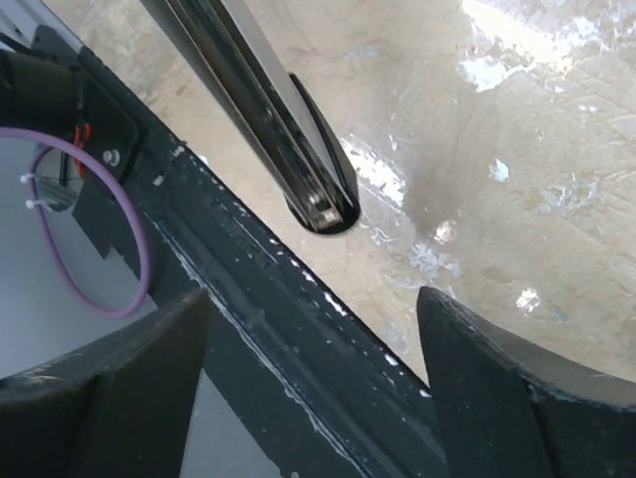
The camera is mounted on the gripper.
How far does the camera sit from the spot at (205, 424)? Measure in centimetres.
32.2 cm
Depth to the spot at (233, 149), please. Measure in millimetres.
312 mm
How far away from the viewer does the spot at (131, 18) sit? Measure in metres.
0.373 m
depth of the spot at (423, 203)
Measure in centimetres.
23.7 cm
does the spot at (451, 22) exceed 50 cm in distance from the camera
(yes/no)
No
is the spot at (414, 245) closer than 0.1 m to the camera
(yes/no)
No
